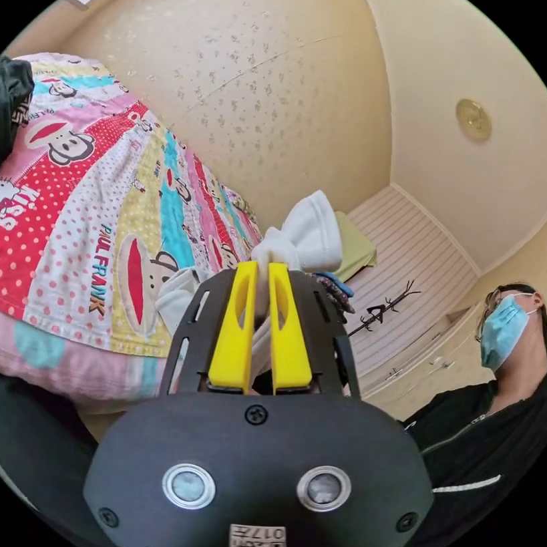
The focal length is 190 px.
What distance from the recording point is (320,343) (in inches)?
2.95

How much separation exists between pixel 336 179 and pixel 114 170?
248.1 centimetres

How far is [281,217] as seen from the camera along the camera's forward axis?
7.765ft

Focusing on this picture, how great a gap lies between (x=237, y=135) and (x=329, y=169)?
122.9 cm

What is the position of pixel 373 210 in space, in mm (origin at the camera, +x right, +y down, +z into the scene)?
(1615, -993, 2692)

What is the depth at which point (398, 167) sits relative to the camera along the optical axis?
2.28 m

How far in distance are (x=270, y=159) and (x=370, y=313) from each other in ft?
7.30

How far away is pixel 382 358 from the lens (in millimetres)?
2119

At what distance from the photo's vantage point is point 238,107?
1.17 metres

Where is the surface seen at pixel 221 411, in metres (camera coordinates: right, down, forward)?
(-0.015, 0.042, 0.047)

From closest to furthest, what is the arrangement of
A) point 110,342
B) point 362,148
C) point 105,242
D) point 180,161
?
point 110,342 < point 105,242 < point 180,161 < point 362,148

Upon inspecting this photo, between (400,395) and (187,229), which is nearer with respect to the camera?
(187,229)

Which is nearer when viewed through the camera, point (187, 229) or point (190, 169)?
point (187, 229)

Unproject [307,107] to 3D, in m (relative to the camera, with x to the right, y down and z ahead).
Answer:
(0.343, -1.572, 1.357)

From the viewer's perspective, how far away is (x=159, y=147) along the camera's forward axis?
75.1cm

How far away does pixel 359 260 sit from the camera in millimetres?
2315

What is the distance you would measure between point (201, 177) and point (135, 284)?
3.918ft

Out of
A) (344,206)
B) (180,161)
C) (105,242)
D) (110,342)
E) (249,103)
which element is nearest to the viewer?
(110,342)

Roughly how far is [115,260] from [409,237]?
124.81 inches

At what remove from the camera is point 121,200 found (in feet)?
1.03

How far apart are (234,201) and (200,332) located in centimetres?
170.2

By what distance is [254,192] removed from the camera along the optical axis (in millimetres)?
1927

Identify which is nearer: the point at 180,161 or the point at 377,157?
the point at 180,161
